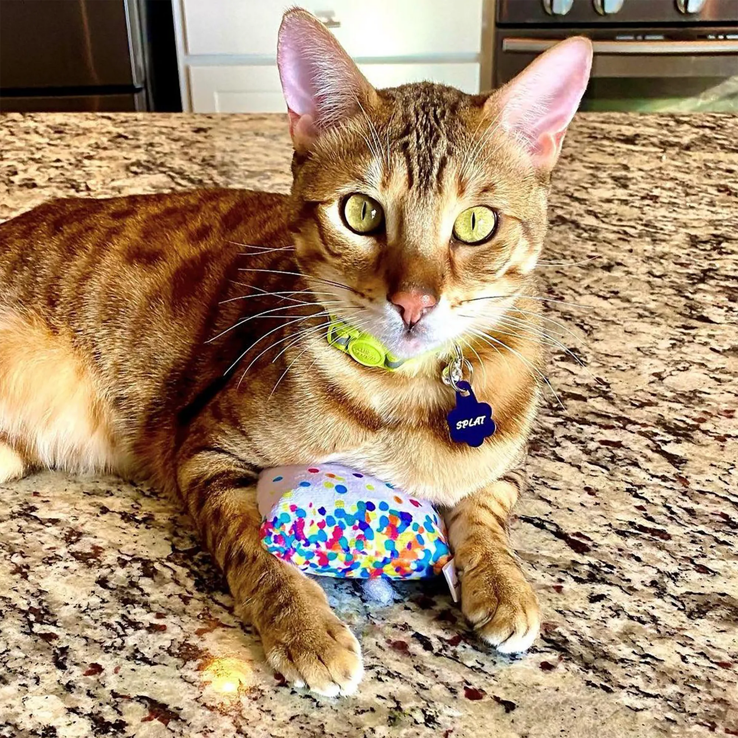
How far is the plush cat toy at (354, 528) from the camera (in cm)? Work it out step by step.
Endpoints: (262, 521), (444, 526)
True size: about 19.1 cm
Size in the image = sqrt((444 - 262)^2 + (526 - 521)^2) = 182 px
Focal length: about 850 px
Distance = focal length * true size / size in the image = 850 * 19.1 / 182 = 89.2 cm
